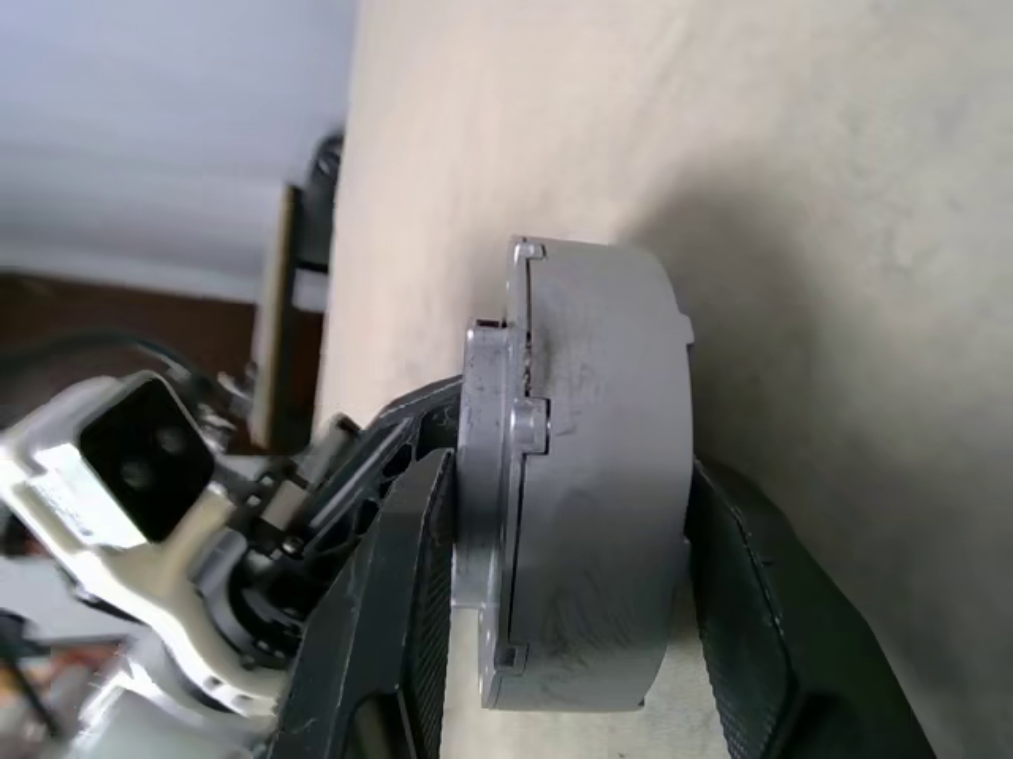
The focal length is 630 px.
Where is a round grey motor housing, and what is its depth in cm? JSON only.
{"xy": [575, 443], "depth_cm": 8.2}
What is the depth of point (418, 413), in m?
0.159
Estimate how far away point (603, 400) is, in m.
0.083
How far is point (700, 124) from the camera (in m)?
0.128
